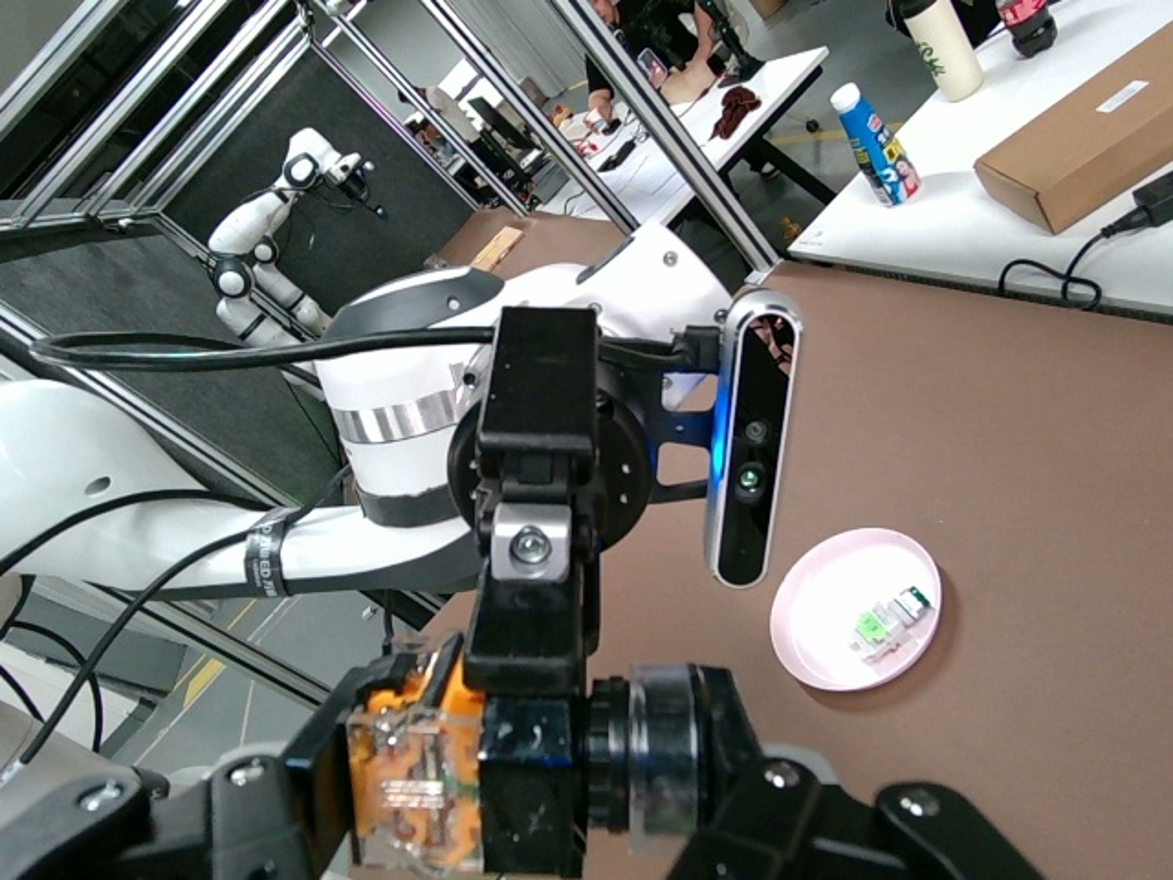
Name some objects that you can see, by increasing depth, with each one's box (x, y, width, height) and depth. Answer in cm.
pink plate: [770, 528, 172, 163]; 74.9 cm
cardboard box: [975, 24, 198, 209]; 81.4 cm
blue spray can: [830, 82, 92, 125]; 108.6 cm
white tumbler: [900, 0, 84, 101]; 115.4 cm

